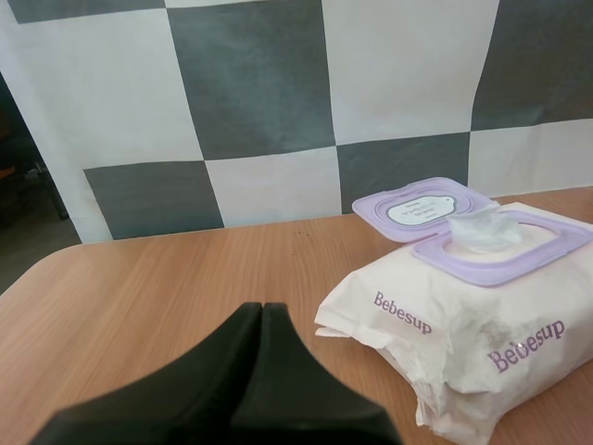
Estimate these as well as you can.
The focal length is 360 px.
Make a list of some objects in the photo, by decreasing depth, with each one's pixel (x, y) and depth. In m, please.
- black and white checkered sheet: [146, 117], 0.396 m
- white wet wipes pack: [470, 354], 0.183 m

